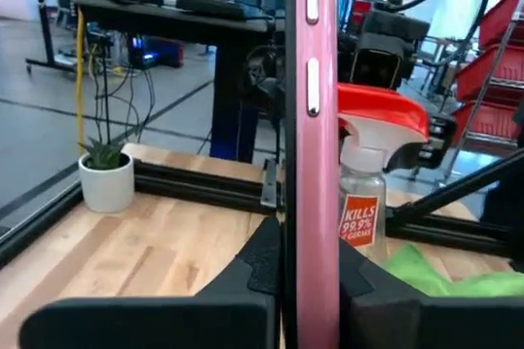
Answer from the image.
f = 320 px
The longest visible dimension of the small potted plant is 104 millimetres.
